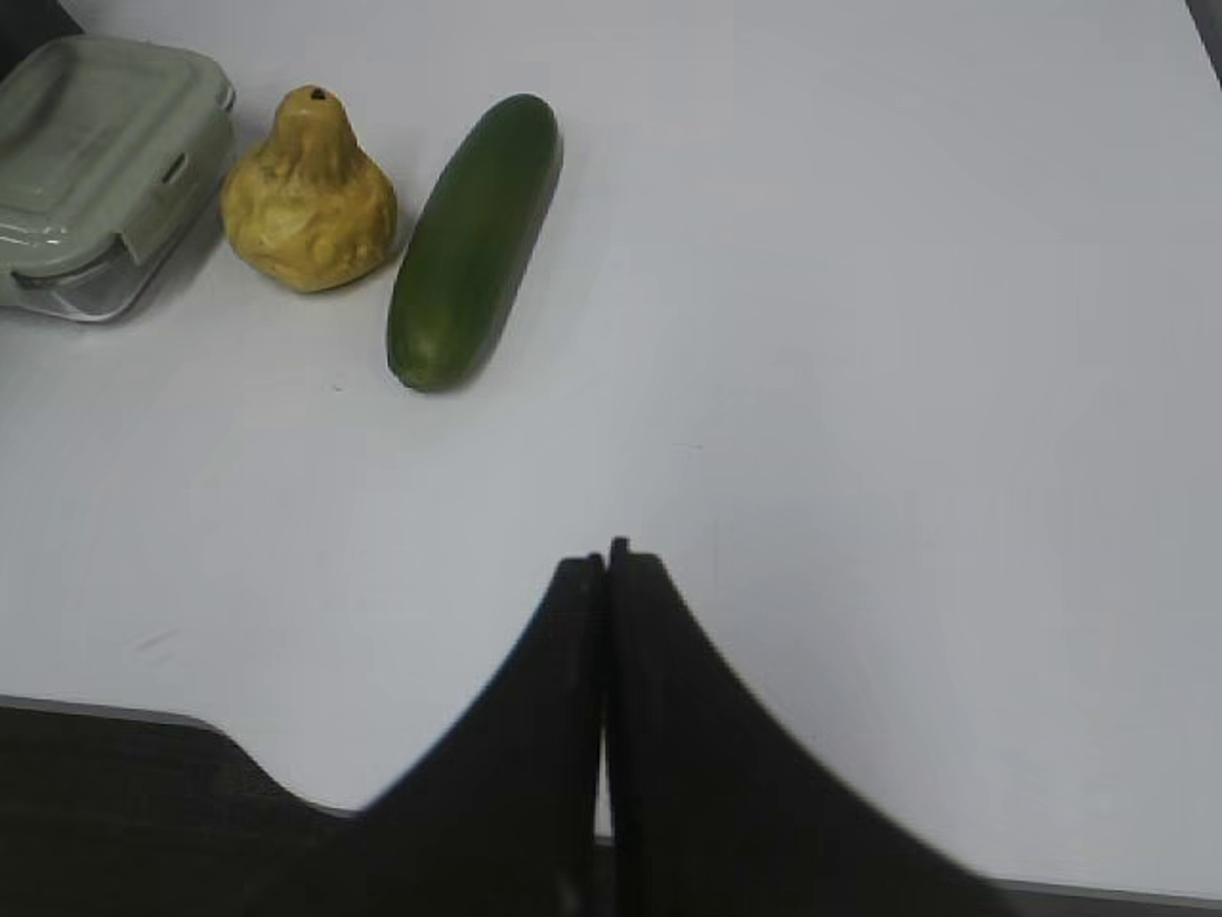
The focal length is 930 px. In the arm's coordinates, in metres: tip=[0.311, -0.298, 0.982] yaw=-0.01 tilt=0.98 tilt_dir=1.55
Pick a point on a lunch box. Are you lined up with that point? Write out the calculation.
Lunch box: at (100, 161)
Going straight down, the gripper lands at: (583, 859)
Gap right in the image ≈ -0.206 m
Gap up in the image ≈ 0.269 m
Image right, in the arm's axes = (cos(yaw), sin(yaw)) = (cos(-0.01), sin(-0.01)) = (1.000, -0.010)
Image up, in the arm's axes = (-sin(yaw), cos(yaw)) = (0.010, 1.000)
Move = gap right * image right + gap up * image up = -0.206 * (1.000, -0.010) + 0.269 * (0.010, 1.000) = (-0.203, 0.271) m
Goal = tip + move = (0.311, -0.298) + (-0.203, 0.271) = (0.108, -0.027) m
Length of the move = sqrt((-0.203)^2 + 0.271^2) = 0.339 m
Lined up (within 0.02 m)? 0.339 >= 0.02, so no
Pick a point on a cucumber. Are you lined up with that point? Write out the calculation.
Cucumber: at (476, 237)
Going straight down, the gripper lands at: (583, 859)
Gap right in the image ≈ -0.046 m
Gap up in the image ≈ 0.246 m
Image right, in the arm's axes = (cos(yaw), sin(yaw)) = (cos(-0.01), sin(-0.01)) = (1.000, -0.010)
Image up, in the arm's axes = (-sin(yaw), cos(yaw)) = (0.010, 1.000)
Move = gap right * image right + gap up * image up = -0.046 * (1.000, -0.010) + 0.246 * (0.010, 1.000) = (-0.044, 0.246) m
Goal = tip + move = (0.311, -0.298) + (-0.044, 0.246) = (0.267, -0.052) m
Length of the move = sqrt((-0.044)^2 + 0.246^2) = 0.250 m
Lined up (within 0.02 m)? 0.250 >= 0.02, so no
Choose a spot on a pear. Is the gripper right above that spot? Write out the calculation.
Pear: at (310, 191)
Going straight down, the gripper lands at: (583, 859)
Gap right in the image ≈ -0.116 m
Gap up in the image ≈ 0.254 m
Image right, in the arm's axes = (cos(yaw), sin(yaw)) = (cos(-0.01), sin(-0.01)) = (1.000, -0.010)
Image up, in the arm's axes = (-sin(yaw), cos(yaw)) = (0.010, 1.000)
Move = gap right * image right + gap up * image up = -0.116 * (1.000, -0.010) + 0.254 * (0.010, 1.000) = (-0.113, 0.255) m
Goal = tip + move = (0.311, -0.298) + (-0.113, 0.255) = (0.198, -0.043) m
Length of the move = sqrt((-0.113)^2 + 0.255^2) = 0.279 m
Lined up (within 0.02 m)? 0.279 >= 0.02, so no
